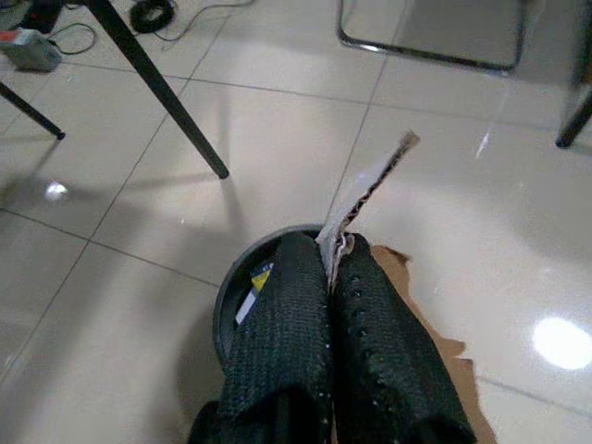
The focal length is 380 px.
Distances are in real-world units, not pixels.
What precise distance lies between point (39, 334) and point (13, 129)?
68.2cm

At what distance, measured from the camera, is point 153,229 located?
0.874 meters

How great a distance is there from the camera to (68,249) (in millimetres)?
896

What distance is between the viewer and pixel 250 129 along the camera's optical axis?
3.096ft

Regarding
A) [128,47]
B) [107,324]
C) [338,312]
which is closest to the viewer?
[338,312]

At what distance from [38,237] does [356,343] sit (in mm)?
1089

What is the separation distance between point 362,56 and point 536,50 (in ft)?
1.356

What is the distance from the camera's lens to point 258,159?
900 mm

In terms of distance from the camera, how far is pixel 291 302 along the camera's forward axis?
0.204 feet

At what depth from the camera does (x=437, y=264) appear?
28.43 inches

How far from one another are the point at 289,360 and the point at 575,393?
2.423ft

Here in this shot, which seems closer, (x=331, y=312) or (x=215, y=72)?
(x=331, y=312)

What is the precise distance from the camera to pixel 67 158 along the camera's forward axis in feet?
3.370

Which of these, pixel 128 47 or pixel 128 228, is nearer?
pixel 128 47

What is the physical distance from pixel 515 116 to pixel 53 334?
1132 millimetres

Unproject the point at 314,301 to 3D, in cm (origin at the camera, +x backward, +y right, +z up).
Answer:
(-6.3, 0.3, -1.3)

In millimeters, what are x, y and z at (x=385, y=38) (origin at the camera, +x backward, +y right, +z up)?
(-1000, 233, 491)

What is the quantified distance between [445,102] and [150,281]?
78.9cm

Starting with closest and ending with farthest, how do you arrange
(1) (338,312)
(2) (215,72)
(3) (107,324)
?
(1) (338,312), (3) (107,324), (2) (215,72)

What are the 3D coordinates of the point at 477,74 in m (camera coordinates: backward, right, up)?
(-0.896, 0.430, 0.353)

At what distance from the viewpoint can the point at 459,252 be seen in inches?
28.53

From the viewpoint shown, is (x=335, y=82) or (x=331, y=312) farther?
(x=335, y=82)

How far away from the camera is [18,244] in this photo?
930mm
